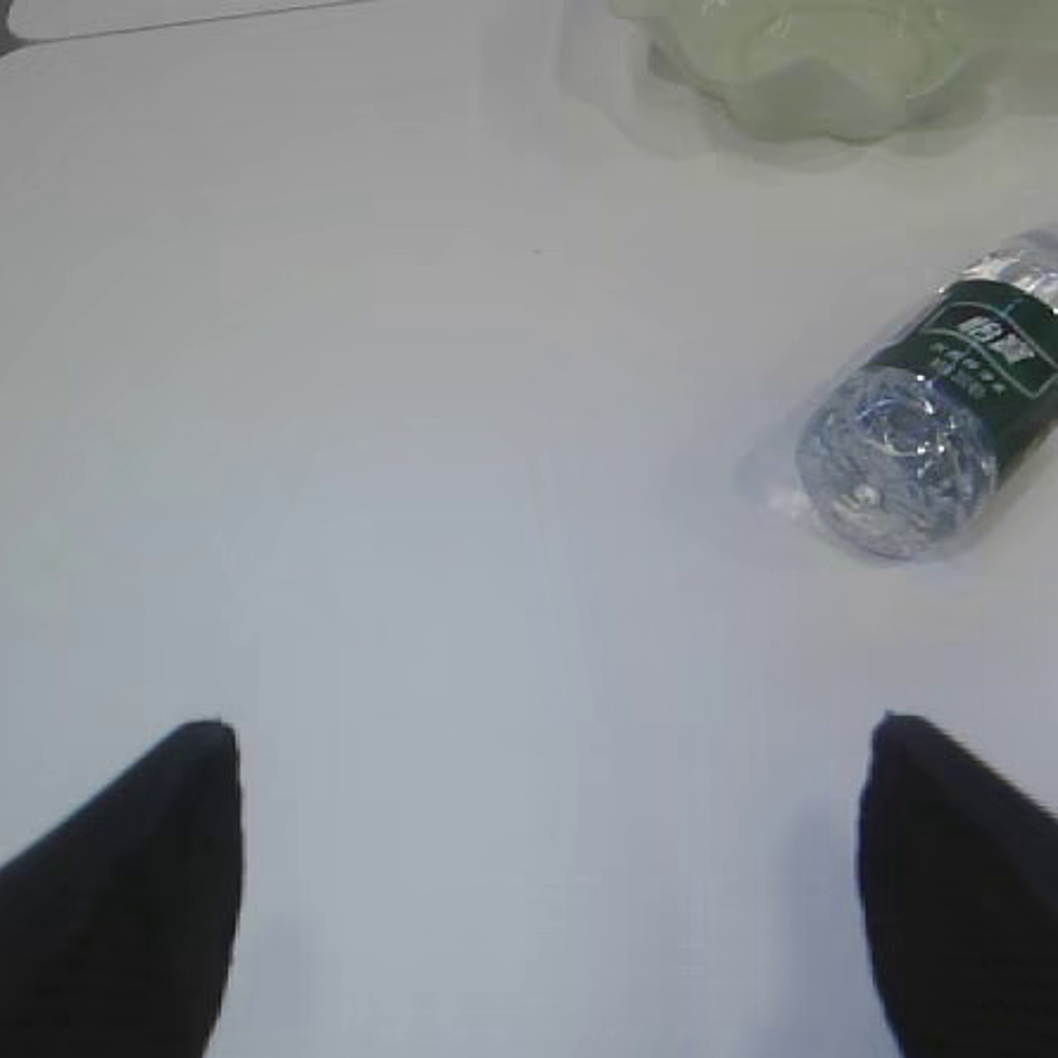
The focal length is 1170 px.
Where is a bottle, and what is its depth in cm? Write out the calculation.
Location: (914, 443)
Opposite edges: (925, 314), (1050, 428)
Apparent span = √((1050 - 925)² + (428 - 314)²) = 169 px
Real span ≈ 5.4 cm
Depth = focal length · real span / apparent span = 1170 · 5.4 / 169 = 37.4 cm
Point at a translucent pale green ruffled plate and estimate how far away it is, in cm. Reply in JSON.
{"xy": [835, 27], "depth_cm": 59.3}
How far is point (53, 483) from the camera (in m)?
0.461
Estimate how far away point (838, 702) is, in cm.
37.1
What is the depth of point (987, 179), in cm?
51.4
